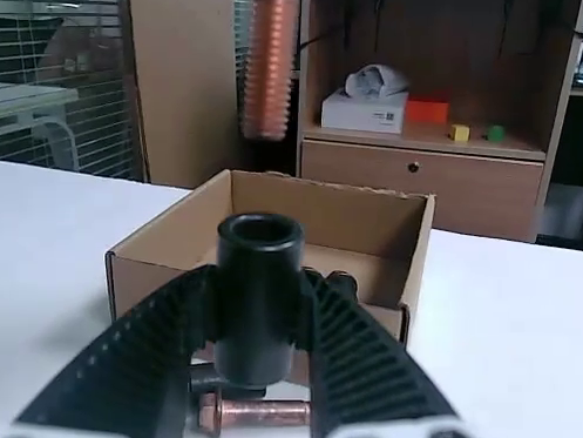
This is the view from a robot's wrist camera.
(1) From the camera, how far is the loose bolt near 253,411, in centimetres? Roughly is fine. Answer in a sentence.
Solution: Relative to the camera, the loose bolt near 253,411 sits at a depth of 23 cm.
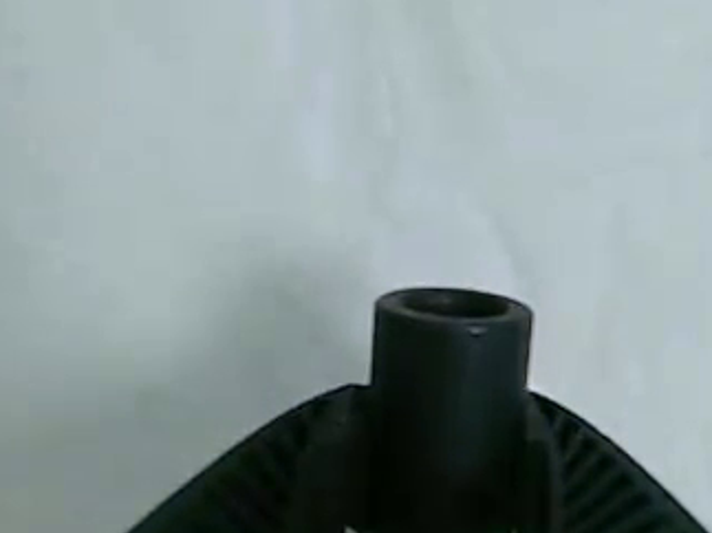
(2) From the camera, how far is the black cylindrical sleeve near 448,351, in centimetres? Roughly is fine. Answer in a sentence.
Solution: Relative to the camera, the black cylindrical sleeve near 448,351 sits at a depth of 12 cm.
